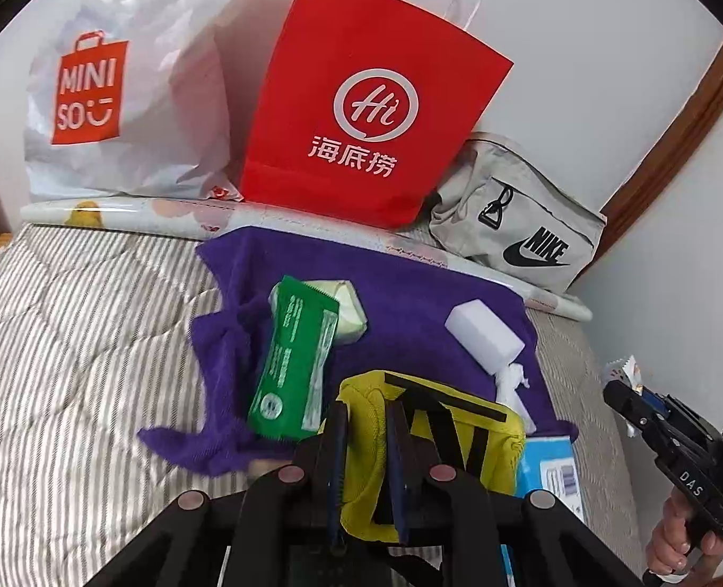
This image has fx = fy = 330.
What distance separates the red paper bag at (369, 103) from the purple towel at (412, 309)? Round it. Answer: approx 22 cm
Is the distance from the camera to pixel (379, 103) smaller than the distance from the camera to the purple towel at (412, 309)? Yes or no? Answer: Yes.
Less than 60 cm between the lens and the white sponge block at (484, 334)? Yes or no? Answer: Yes.
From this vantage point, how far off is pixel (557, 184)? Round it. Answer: Pixel (557, 184) sits about 40 cm away.
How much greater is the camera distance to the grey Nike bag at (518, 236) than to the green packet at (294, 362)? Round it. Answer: Just about 18 cm.
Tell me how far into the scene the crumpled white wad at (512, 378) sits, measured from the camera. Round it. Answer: Around 32 cm.
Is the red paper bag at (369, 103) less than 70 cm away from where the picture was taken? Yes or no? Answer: Yes.
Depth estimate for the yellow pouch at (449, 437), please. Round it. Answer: Roughly 12 cm.
